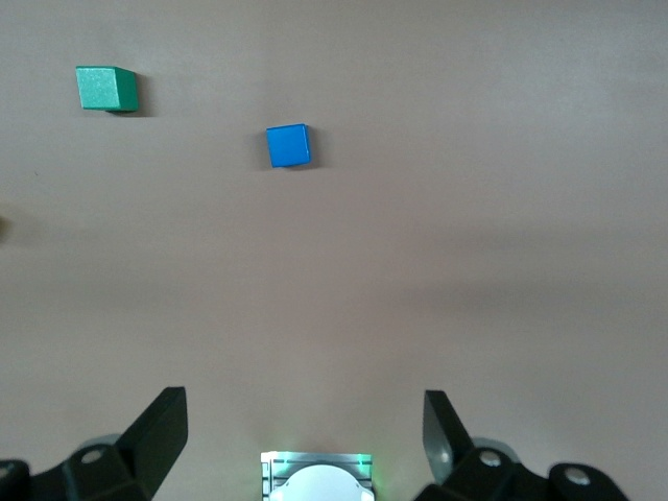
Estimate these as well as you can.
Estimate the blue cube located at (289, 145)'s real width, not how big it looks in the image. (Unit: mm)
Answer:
54 millimetres
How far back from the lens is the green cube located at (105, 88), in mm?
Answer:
492 millimetres
